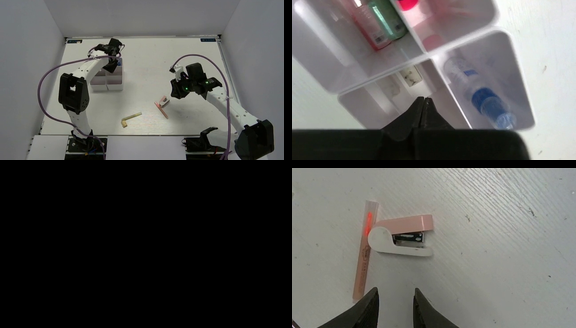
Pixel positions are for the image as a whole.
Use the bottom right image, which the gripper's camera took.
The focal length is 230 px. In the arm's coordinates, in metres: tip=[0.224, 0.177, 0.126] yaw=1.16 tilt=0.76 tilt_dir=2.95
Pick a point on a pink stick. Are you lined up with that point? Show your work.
Pink stick: at (364, 255)
Going straight down, the gripper lands at: (420, 267)
Gap right in the image: about -0.064 m
Gap up in the image: about 0.014 m
Image right, in the arm's axes = (cos(yaw), sin(yaw)) = (cos(1.16), sin(1.16)) = (0.399, 0.917)
Image up, in the arm's axes = (-sin(yaw), cos(yaw)) = (-0.917, 0.399)
Move = gap right * image right + gap up * image up = -0.064 * (0.399, 0.917) + 0.014 * (-0.917, 0.399) = (-0.038, -0.053) m
Target = tip + move = (0.224, 0.177) + (-0.038, -0.053) = (0.186, 0.124) m
Distance to move = sqrt((-0.038)^2 + (-0.053)^2) = 0.065 m
Lined up (within 0.02 m)? 0.065 >= 0.02, so no
